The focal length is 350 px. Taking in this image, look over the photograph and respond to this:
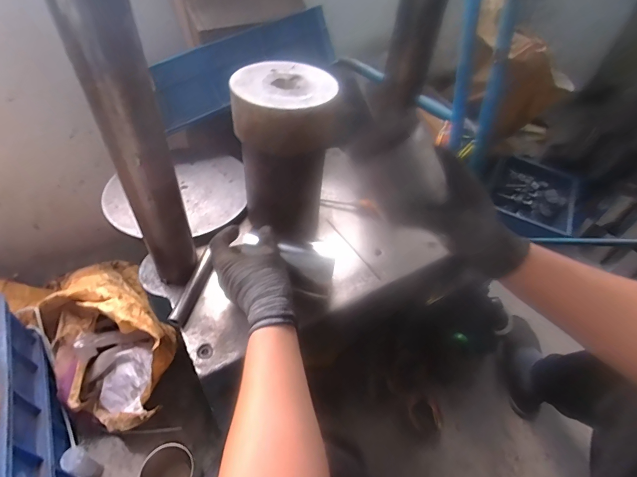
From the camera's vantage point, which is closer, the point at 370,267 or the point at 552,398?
the point at 370,267

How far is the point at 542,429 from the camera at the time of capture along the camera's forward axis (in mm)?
861

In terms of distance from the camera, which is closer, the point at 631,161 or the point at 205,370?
the point at 205,370

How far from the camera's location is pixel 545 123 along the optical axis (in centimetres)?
134.9

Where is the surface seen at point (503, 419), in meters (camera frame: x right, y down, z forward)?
(0.455, 0.443, 0.868)

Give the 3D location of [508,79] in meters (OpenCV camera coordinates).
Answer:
(0.604, -0.507, 1.127)

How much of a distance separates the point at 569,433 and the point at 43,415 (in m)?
1.16

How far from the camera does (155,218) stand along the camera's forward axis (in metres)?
0.46

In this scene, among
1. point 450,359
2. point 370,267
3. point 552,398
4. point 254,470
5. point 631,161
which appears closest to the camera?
point 254,470

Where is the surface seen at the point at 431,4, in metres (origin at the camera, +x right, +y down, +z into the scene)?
(0.152, -0.316, 0.477)

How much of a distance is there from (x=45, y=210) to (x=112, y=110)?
0.79m

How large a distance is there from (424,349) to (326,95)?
2.077 ft

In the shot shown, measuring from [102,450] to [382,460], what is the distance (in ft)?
1.97

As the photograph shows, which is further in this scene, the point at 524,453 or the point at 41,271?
the point at 41,271

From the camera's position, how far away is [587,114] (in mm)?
1255

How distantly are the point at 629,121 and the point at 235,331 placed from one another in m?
1.44

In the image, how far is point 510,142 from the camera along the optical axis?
4.721 feet

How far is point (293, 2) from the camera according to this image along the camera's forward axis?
29.65 inches

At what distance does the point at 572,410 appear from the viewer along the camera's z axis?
0.71m

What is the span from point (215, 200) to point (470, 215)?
0.45 metres

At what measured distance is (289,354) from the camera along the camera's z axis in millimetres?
383

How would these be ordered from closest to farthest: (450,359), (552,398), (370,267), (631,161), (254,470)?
(254,470)
(370,267)
(552,398)
(450,359)
(631,161)

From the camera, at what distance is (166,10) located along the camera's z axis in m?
0.83
